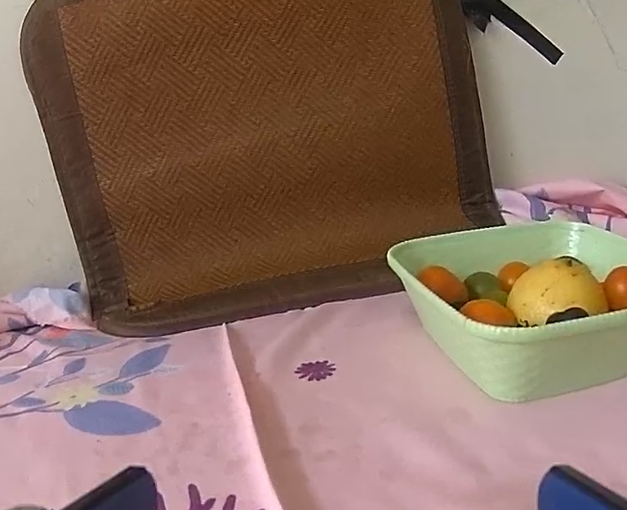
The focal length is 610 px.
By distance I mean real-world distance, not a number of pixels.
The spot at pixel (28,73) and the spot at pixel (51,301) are 202 mm apart.
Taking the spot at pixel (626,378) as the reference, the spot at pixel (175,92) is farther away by 182 mm.
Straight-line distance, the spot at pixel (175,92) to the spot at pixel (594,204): 438 mm.
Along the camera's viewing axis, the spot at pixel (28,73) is 471 mm out.
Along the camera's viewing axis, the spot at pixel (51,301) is 509 mm out.
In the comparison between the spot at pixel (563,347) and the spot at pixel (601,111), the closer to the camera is the spot at pixel (563,347).
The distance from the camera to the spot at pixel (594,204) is 605 mm.
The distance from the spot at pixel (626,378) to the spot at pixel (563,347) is 68 mm.
